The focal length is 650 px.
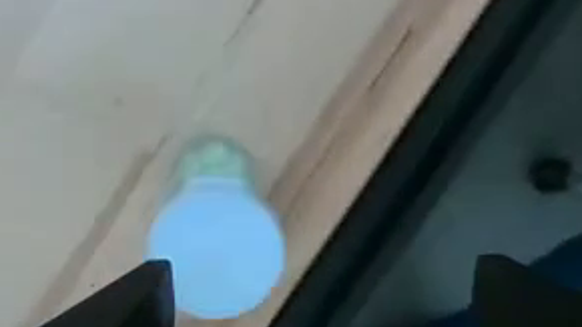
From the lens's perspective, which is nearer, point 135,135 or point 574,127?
point 135,135

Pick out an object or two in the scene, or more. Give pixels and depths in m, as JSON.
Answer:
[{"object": "white-capped bottle", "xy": [213, 237], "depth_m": 0.124}]

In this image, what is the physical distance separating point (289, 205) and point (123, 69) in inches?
2.38

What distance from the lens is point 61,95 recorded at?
6.89 inches

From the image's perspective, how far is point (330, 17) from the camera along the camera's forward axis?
0.587 feet

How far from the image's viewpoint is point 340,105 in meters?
0.184

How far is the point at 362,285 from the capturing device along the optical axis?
0.195 m

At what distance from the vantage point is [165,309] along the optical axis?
9.7cm

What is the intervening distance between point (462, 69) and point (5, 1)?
0.414 ft

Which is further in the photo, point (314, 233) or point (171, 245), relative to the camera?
point (314, 233)

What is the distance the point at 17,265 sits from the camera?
18.4 centimetres

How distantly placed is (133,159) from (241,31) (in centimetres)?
4.7

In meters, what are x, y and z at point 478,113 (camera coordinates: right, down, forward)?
(0.053, -0.014, 0.189)

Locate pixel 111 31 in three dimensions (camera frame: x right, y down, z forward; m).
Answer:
(-0.048, -0.036, 0.173)

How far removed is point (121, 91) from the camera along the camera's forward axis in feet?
0.580

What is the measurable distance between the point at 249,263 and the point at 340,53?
0.078 metres

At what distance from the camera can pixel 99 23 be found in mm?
172
